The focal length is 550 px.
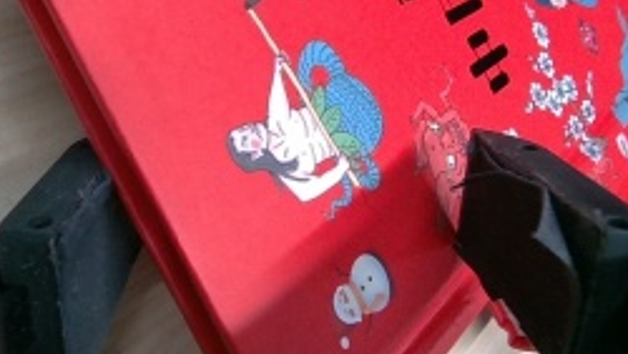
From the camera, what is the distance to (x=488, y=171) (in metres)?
0.098

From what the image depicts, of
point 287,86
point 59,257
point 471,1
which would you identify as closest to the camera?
point 59,257

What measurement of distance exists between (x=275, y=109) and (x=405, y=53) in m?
0.045

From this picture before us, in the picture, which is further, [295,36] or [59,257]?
[295,36]

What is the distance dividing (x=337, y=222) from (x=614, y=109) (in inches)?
5.70

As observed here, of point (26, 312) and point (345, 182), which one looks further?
point (345, 182)

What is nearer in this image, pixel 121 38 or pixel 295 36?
pixel 121 38

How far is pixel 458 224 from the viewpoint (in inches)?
4.51

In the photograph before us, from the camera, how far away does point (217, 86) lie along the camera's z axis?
0.086 m

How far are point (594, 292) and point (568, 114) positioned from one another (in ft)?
0.393

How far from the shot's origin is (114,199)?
79mm

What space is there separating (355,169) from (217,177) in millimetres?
29

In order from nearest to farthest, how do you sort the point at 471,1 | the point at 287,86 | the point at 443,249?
1. the point at 287,86
2. the point at 443,249
3. the point at 471,1

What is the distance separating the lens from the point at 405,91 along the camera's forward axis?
12.1cm

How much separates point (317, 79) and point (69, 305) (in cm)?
5.6

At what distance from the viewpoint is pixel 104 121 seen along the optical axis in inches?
3.09

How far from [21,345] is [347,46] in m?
0.077

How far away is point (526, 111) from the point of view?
164 millimetres

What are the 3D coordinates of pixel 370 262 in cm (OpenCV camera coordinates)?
(1.0, 1.5, 10.0)

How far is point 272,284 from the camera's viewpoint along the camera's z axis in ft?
0.284

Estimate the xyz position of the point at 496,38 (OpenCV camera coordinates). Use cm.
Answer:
(5.2, -4.0, 16.1)

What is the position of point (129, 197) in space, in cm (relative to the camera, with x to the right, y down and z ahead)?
(-2.7, 0.3, 7.8)

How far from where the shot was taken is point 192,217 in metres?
0.080
